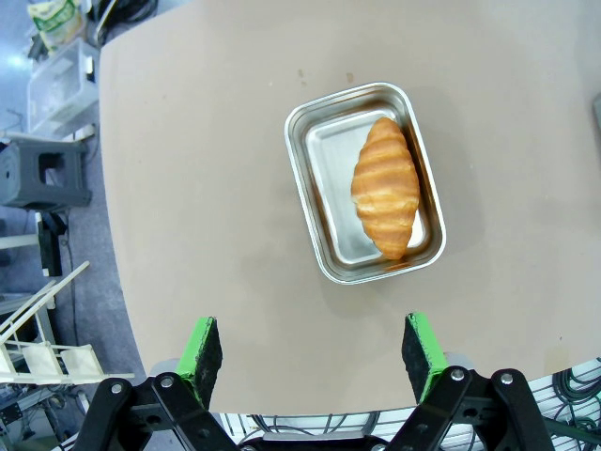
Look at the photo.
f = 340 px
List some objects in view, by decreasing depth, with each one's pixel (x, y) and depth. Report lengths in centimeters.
1. clear plastic bin: [65, 85]; 149.1 cm
2. green and white bag: [58, 22]; 115.5 cm
3. gray plastic stool: [23, 164]; 112.6 cm
4. silver metal tray: [325, 136]; 37.5 cm
5. croissant: [385, 189]; 32.2 cm

